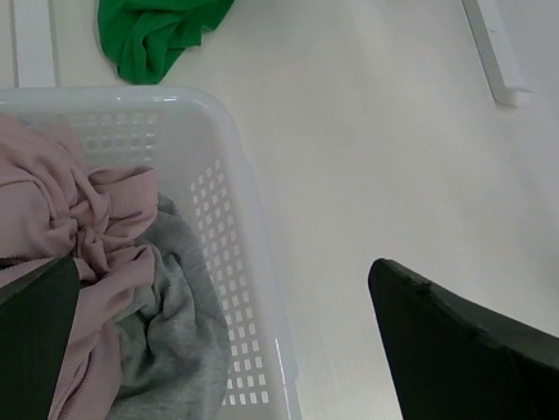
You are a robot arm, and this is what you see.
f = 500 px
[request] The surface at (219, 13) is how far from the camera? (in centimeters)
[reply] about 47.1 cm
[request] How much distance separates the camera from the surface at (90, 328)? (in centimeters)
[reply] about 24.0 cm
[request] I want to know how far the surface at (521, 78) is from the camera. (in centimeters)
[reply] about 58.3 cm
[request] Checking: how far is the surface at (346, 0) from my camera right now? (in centimeters)
[reply] about 56.5 cm
[request] How much distance lies between the surface at (521, 78) and the surface at (4, 34), point to point? (in centimeters)
[reply] about 53.9 cm
